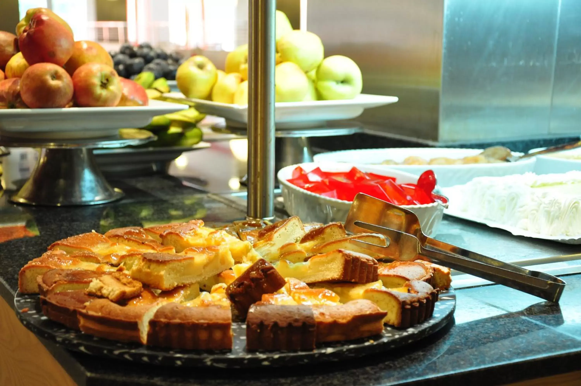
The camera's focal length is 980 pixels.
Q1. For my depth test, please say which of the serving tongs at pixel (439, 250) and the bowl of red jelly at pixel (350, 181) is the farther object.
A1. The bowl of red jelly is the farther one.

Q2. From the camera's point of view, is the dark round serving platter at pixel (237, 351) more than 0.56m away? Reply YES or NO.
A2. YES

